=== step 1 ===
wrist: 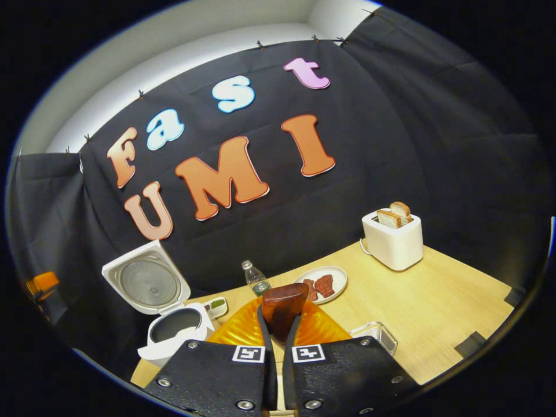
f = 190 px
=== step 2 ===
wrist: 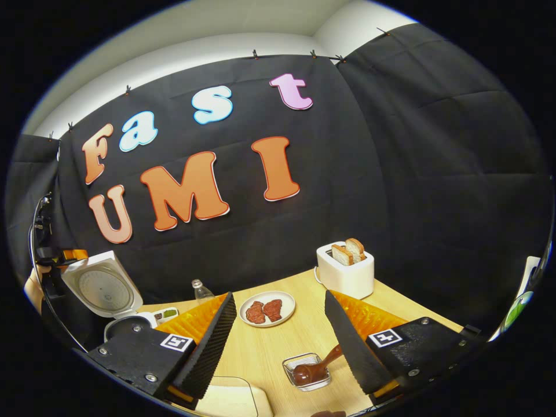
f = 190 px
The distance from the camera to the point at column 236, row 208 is 77.0 cm.
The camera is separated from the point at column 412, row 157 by 65.8 cm.
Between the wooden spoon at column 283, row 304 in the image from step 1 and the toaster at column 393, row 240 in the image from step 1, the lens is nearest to the wooden spoon.
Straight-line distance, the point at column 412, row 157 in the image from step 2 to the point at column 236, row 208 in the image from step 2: 83.7 cm.
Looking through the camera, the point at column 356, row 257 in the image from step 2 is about 49.7 cm away.
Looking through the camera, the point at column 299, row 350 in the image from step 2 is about 33.8 cm away.
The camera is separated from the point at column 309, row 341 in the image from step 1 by 7.0 cm.
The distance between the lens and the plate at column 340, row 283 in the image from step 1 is 52.9 cm.
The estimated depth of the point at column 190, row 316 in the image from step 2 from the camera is 9.4 cm.
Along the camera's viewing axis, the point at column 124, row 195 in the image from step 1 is 77.2 cm out.
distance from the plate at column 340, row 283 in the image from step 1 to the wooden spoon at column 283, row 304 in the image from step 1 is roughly 52.4 cm
